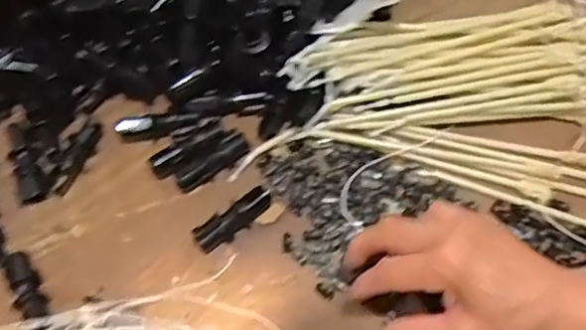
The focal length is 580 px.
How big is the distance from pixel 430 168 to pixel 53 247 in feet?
1.00

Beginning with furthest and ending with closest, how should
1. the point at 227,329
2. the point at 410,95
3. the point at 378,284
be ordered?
1. the point at 410,95
2. the point at 227,329
3. the point at 378,284

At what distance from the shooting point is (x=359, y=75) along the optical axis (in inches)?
18.99

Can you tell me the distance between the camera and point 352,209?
1.508 ft

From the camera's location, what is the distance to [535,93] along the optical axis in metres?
0.47

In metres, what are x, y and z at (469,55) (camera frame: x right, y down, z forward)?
(0.146, -0.091, 0.483)

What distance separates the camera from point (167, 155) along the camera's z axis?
0.47 metres

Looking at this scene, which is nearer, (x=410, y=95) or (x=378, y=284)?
(x=378, y=284)

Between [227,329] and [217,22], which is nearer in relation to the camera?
[227,329]

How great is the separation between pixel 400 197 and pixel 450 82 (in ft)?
0.34

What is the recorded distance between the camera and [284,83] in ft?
1.60

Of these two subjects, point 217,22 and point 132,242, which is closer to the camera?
point 132,242

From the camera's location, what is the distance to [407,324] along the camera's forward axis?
0.35 metres

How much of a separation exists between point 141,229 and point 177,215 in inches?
1.19

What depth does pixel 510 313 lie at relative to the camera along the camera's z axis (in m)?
0.32

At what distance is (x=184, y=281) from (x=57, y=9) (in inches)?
9.64

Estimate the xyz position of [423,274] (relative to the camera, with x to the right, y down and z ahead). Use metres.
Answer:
(0.077, 0.064, 0.342)

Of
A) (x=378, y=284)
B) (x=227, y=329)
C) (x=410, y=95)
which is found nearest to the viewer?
(x=378, y=284)

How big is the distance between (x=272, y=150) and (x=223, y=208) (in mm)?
68

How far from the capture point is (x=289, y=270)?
0.45m

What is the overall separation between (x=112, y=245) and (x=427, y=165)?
26.0 cm

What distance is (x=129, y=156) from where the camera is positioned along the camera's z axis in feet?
1.60

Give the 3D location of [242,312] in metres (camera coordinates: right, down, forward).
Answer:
(-0.037, 0.110, 0.435)
